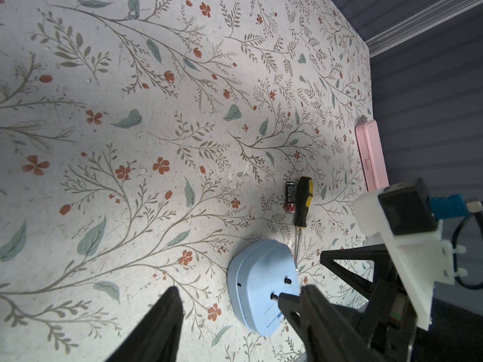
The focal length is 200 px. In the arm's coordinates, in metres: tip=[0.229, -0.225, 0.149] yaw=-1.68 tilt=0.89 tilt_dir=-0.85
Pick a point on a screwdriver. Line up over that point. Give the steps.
Screwdriver: at (304, 189)
Going straight down, the gripper lands at: (151, 253)
Offset right in the picture: about 0.227 m
Offset up in the picture: about 0.071 m
Picture right, in the arm's axes = (cos(yaw), sin(yaw)) = (cos(-1.68), sin(-1.68)) = (-0.109, -0.994)
Picture up, in the arm's axes = (-sin(yaw), cos(yaw)) = (0.994, -0.109)
Move = offset right * picture right + offset up * picture up = 0.227 * (-0.109, -0.994) + 0.071 * (0.994, -0.109) = (0.046, -0.233) m
Goal = tip + move = (0.229, -0.225) + (0.046, -0.233) = (0.275, -0.458) m
Length of the move = sqrt(0.046^2 + (-0.233)^2) = 0.237 m
Lined up before moving (within 0.02 m)? 0.237 >= 0.02, so no
